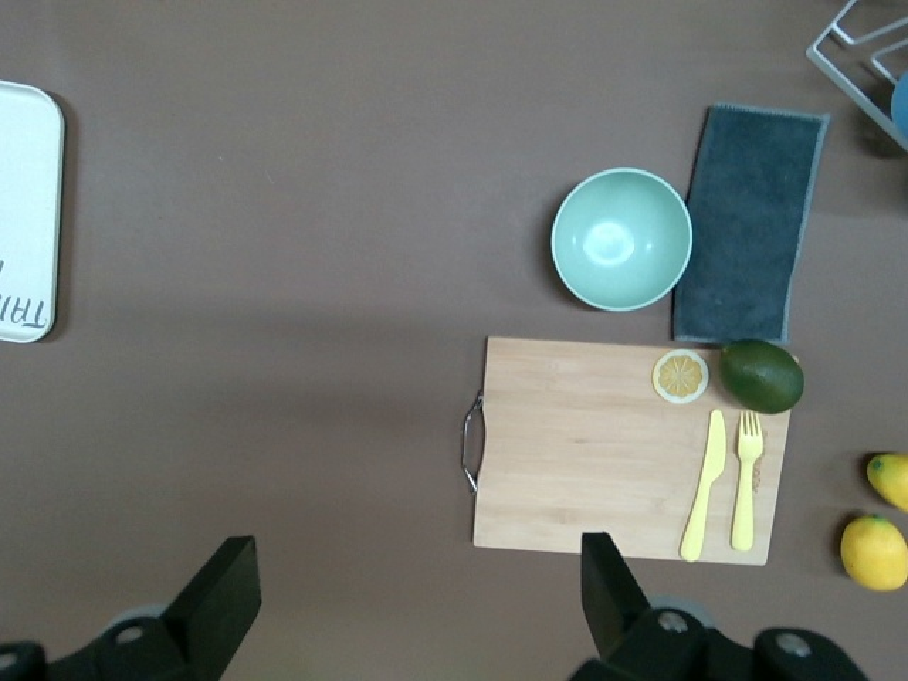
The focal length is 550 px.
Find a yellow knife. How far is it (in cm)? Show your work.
Pixel: (714, 461)
Opposite edges: (690, 561), (722, 416)
Apparent span = sqrt((722 - 690)^2 + (561 - 416)^2) = 148 px
Actual span ≈ 16.7 cm
Depth = focal length * actual span / apparent span = 550 * 16.7 / 148 = 62.1 cm
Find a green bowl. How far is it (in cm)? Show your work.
Pixel: (622, 234)
Opposite edges: (622, 168), (622, 309)
Apparent span = 309 - 168 = 141 px
Actual span ≈ 13.6 cm
Depth = focal length * actual span / apparent span = 550 * 13.6 / 141 = 53.0 cm
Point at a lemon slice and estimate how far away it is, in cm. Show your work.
Pixel: (678, 372)
Opposite edges: (653, 376), (708, 376)
Apparent span = 708 - 653 = 55 px
Actual span ≈ 5.8 cm
Depth = focal length * actual span / apparent span = 550 * 5.8 / 55 = 58.0 cm
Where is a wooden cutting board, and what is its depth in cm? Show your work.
Pixel: (588, 453)
Opposite edges: (485, 441), (782, 461)
Apparent span = sqrt((782 - 485)^2 + (461 - 441)^2) = 298 px
Actual span ≈ 32.5 cm
Depth = focal length * actual span / apparent span = 550 * 32.5 / 298 = 60.0 cm
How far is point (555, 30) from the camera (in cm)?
54.4
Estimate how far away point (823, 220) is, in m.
0.565
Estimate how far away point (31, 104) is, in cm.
55.9
